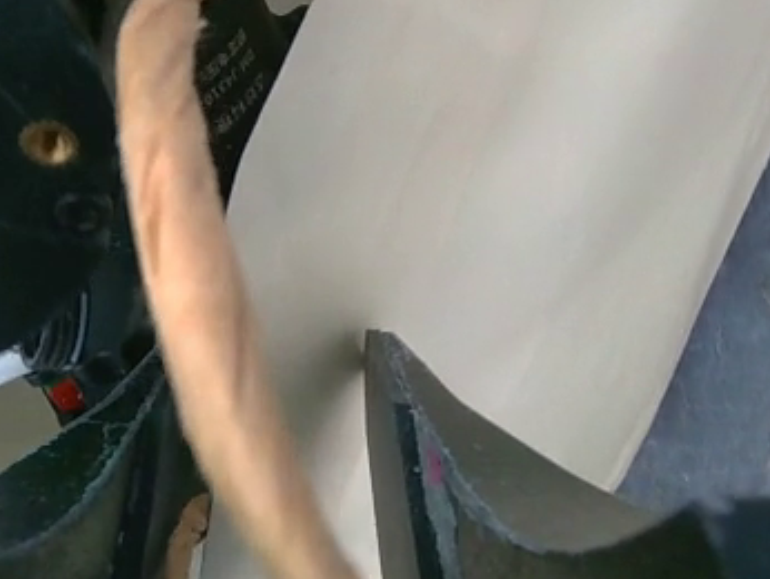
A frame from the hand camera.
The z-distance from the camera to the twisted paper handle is 8.9 cm.
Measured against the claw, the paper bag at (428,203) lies right.
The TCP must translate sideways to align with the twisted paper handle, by 0.5 cm to the left.
